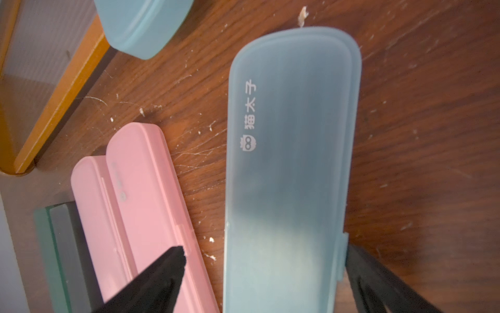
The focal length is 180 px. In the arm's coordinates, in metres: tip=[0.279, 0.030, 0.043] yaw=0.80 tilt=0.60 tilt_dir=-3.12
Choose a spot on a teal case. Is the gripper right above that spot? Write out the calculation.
Teal case: at (295, 73)
Spot straight below the gripper: (262, 251)
Offset right in the image ≈ 0.017 m
Offset up in the image ≈ 0.090 m
Image right, in the arm's axes = (cos(yaw), sin(yaw)) = (cos(0.80), sin(0.80)) = (0.697, 0.717)
Image up, in the arm's axes = (-sin(yaw), cos(yaw)) = (-0.717, 0.697)
Move = offset right × image right + offset up × image up = 0.017 × (0.697, 0.717) + 0.090 × (-0.717, 0.697) = (-0.053, 0.075) m
Target = tip + move = (0.279, 0.030) + (-0.053, 0.075) = (0.226, 0.105) m
Length of the move = √((-0.053)² + 0.075²) = 0.092 m
Lined up (within 0.02 m)? 0.092 ≥ 0.02, so no
